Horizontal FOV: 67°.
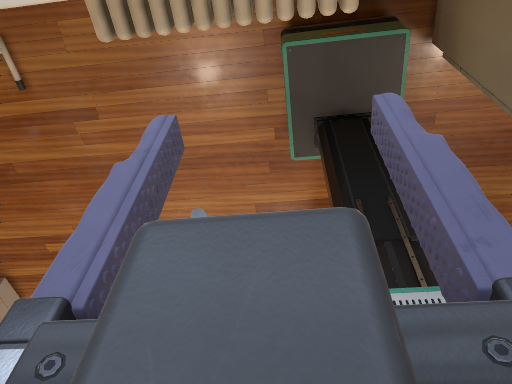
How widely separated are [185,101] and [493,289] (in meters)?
1.612

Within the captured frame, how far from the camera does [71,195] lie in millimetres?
1913

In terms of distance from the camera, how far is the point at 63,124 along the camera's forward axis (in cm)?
168.5

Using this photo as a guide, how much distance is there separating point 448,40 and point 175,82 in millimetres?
998

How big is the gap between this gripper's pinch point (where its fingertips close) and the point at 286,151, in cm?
157.1

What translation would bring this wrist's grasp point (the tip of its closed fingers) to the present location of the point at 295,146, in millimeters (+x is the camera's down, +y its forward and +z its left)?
(-138, 1267, -138)

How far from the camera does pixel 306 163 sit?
5.764 ft

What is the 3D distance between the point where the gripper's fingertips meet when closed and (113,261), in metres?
0.093

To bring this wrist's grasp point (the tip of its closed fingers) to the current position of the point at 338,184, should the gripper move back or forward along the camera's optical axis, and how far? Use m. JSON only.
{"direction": "forward", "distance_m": 0.875}

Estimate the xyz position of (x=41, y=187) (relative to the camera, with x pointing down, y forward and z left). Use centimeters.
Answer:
(-2.2, 189.1, 104.2)

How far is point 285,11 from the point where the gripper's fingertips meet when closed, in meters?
0.761

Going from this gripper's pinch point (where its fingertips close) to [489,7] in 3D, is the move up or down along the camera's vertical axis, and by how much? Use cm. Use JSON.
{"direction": "up", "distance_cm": 45.3}

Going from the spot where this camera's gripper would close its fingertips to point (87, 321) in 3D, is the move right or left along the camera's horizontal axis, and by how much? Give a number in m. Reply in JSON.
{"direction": "left", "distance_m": 0.037}

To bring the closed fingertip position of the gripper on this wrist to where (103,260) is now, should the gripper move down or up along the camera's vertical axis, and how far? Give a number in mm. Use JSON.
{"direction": "down", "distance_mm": 46}

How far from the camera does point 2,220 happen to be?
202.6 cm

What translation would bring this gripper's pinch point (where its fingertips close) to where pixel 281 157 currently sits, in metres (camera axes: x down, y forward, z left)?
(-0.125, 1.577, -0.107)

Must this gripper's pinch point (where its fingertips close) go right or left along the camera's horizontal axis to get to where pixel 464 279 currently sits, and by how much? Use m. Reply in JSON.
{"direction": "right", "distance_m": 0.036}

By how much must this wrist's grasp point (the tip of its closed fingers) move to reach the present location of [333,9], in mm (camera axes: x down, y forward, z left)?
(-361, 666, -158)

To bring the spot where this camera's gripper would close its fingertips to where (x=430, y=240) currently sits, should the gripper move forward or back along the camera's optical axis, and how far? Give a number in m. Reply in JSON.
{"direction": "back", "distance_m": 0.067}

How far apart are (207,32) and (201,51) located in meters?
0.075
